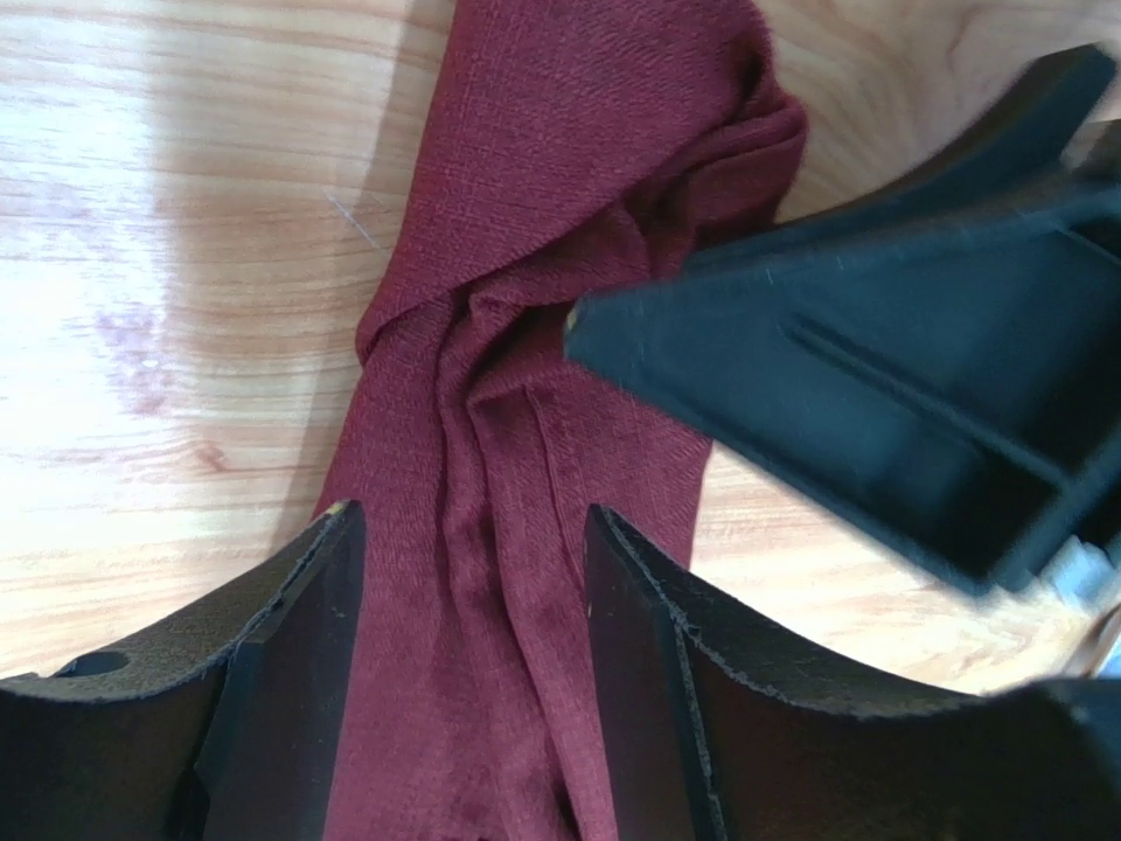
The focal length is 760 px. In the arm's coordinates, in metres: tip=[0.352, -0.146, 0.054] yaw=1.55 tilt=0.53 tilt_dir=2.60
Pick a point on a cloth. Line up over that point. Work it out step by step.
Cloth: at (614, 141)
Spot straight below the gripper: (430, 442)
Error right in the picture ≈ 0.039 m
Error up in the picture ≈ 0.068 m
Picture right, in the arm's axes = (cos(yaw), sin(yaw)) = (cos(1.55), sin(1.55)) = (0.021, 1.000)
Picture up, in the arm's axes = (-sin(yaw), cos(yaw)) = (-1.000, 0.021)
Move = error right · picture right + error up · picture up = 0.039 · (0.021, 1.000) + 0.068 · (-1.000, 0.021) = (-0.067, 0.040) m
Target = tip + move = (0.352, -0.146) + (-0.067, 0.040) = (0.285, -0.106) m
Length of the move = √((-0.067)² + 0.040²) = 0.078 m
Lined up already (within 0.02 m)? 0.078 ≥ 0.02, so no
